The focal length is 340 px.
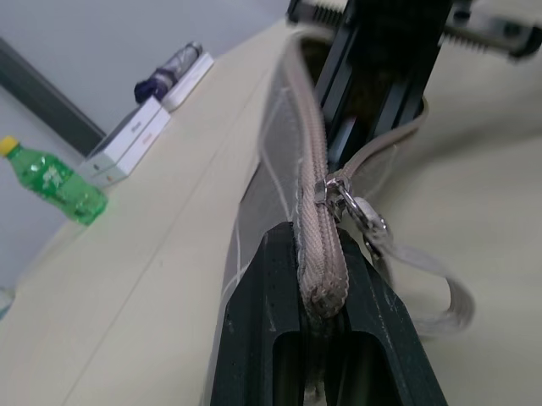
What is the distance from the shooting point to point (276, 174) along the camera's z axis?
115 millimetres

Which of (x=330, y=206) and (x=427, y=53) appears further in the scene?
(x=427, y=53)

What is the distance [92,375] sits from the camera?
0.243 metres

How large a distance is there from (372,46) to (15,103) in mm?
938

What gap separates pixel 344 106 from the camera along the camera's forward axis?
13.7 cm

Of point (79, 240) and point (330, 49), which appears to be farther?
point (79, 240)

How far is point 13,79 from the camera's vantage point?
769 mm

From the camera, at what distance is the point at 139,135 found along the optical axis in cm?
57.2

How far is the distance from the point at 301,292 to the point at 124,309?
26.2 cm

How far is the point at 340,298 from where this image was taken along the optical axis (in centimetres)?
6.1

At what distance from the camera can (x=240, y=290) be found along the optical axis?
0.066m

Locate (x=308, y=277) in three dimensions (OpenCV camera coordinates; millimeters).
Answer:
(7, 14, 63)

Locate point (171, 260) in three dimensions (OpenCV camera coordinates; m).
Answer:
(-0.085, 0.048, 0.290)

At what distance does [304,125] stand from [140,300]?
0.774 feet

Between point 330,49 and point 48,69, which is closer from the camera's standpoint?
point 330,49

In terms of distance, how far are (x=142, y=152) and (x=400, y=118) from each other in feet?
1.689

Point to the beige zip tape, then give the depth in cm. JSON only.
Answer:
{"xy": [319, 255], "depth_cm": 6.5}

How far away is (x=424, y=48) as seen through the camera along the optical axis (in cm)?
13.6
